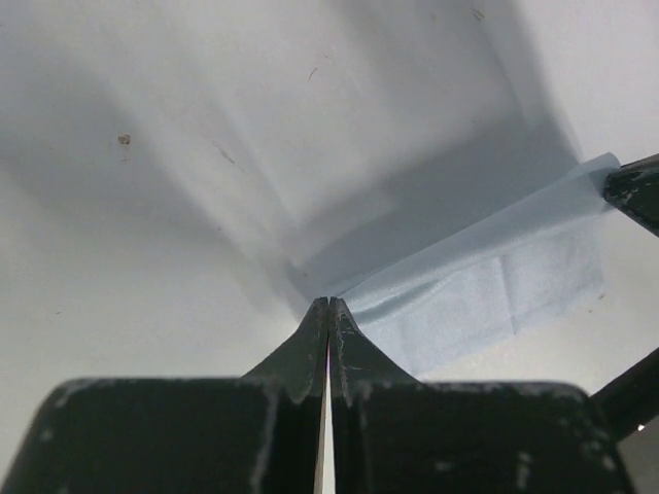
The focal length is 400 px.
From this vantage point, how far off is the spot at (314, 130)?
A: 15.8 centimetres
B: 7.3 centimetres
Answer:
A
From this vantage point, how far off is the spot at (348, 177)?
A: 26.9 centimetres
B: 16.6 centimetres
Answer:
B
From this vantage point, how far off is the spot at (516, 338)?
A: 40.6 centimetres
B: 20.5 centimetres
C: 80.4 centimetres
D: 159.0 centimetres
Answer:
B
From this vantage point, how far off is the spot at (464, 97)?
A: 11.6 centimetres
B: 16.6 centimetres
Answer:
B
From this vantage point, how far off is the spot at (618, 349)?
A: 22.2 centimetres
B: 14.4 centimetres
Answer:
A
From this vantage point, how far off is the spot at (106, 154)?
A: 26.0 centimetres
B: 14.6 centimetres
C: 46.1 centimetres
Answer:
B
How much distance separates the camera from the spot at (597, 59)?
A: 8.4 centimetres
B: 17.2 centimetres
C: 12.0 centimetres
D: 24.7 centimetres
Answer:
B
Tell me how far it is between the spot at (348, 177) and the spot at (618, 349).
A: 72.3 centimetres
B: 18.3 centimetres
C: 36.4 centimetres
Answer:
B
